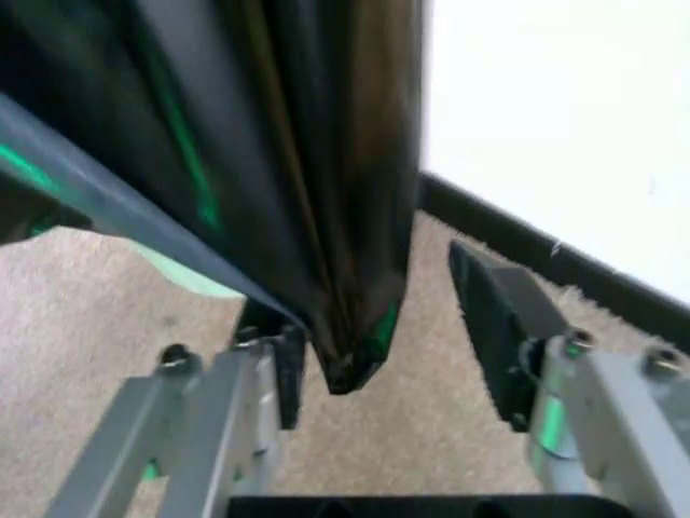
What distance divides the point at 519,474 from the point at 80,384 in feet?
1.520

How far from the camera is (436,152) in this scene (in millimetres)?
492

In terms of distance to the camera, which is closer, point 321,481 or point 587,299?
point 321,481

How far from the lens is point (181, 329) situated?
40.3cm

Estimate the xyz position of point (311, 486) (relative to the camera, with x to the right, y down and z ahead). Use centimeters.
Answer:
(-3.0, 16.0, 33.4)

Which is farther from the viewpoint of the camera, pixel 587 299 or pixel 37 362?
pixel 587 299

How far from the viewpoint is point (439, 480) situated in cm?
35.0

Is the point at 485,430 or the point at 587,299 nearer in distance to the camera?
the point at 485,430

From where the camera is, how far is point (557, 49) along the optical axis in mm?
361

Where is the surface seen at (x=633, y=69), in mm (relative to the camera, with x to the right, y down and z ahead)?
(285, -141, 338)

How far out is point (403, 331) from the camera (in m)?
0.440

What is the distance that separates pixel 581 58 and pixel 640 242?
189mm

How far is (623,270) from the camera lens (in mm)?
441

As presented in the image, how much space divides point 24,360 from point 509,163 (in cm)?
58.9

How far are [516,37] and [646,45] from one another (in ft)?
0.370

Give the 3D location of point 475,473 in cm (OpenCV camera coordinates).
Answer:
(13.8, 16.2, 35.8)

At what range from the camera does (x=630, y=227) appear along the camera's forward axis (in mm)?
412

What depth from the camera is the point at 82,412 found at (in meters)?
0.346

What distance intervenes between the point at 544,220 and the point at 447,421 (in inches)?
9.53

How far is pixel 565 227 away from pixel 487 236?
9.8 centimetres

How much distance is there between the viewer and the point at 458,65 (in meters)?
0.419
